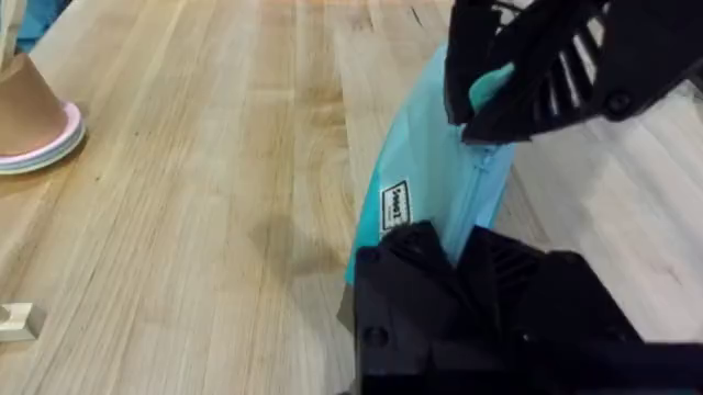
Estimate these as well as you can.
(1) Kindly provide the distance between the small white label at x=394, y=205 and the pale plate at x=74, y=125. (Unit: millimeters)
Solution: A straight line from the small white label at x=394, y=205 to the pale plate at x=74, y=125 would be 264 millimetres long.
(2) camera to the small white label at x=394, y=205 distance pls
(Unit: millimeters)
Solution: The camera is separated from the small white label at x=394, y=205 by 207 millimetres.
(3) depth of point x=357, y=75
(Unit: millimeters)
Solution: Seen from the camera, point x=357, y=75 lies at a depth of 408 millimetres.
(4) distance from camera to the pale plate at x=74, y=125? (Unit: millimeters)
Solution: The pale plate at x=74, y=125 lies at roughly 309 millimetres from the camera.
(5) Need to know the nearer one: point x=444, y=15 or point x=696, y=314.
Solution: Point x=444, y=15 and point x=696, y=314 differ in depth, and the closer of them is point x=696, y=314.
